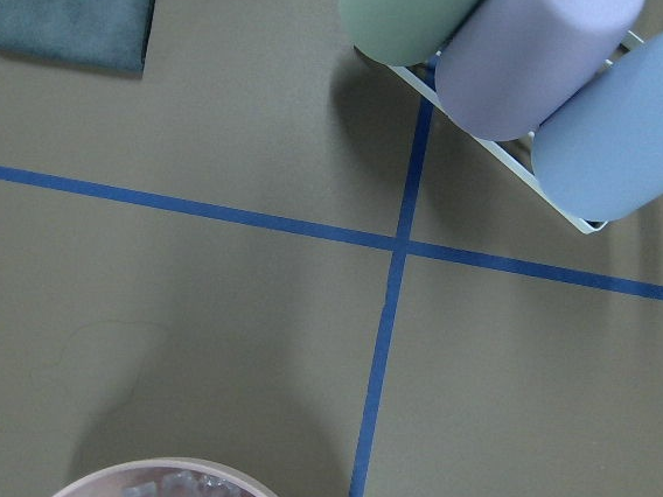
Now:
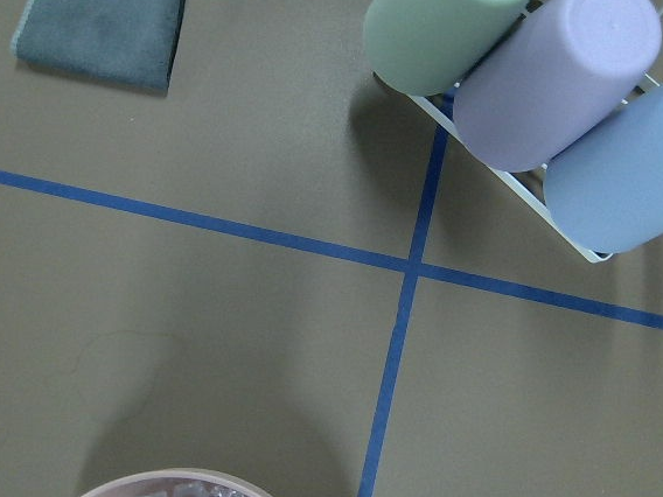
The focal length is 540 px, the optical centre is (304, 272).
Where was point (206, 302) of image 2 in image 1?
[190, 289]
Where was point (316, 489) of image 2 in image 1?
[309, 474]
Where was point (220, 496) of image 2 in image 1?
[209, 485]
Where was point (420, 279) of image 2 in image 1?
[409, 257]
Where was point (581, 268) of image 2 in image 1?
[574, 239]
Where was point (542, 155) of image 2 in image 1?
[528, 122]
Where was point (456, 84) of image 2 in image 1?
[438, 52]
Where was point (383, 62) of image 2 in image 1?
[362, 33]
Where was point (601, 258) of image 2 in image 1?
[594, 228]
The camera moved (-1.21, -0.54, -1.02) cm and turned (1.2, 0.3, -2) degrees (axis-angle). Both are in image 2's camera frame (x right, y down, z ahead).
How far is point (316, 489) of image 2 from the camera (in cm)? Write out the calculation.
Same point in image 1: (309, 474)
Lens distortion: small
Without the rotation = (309, 474) rotated by (-1.2, -0.3, 2) degrees = (299, 487)
Parallax in x = 299 - 316 = -17 px
Pixels from centre = 299 - 304 = -5 px
Depth = (focal length * move right - pixels from centre * move ahead) / parallax = (540 * (-1.21) - (-5) * (-1.02)) / (-17) = (-653.4 - 5.1) / (-17) = -658.5 / (-17) = 38.7 cm
